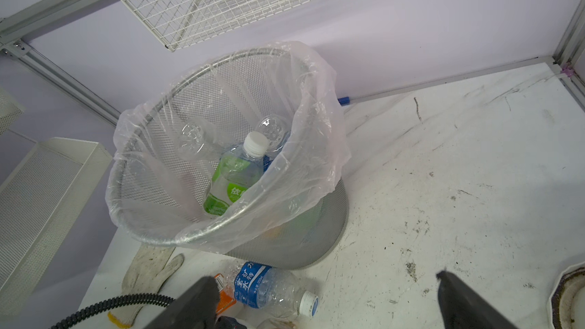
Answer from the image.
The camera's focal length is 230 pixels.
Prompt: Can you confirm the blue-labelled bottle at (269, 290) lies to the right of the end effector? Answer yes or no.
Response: No.

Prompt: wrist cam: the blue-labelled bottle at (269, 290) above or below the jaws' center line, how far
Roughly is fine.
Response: Go 0.26 m down.

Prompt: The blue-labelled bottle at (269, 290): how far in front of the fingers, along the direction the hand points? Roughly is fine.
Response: Close to 0.18 m.

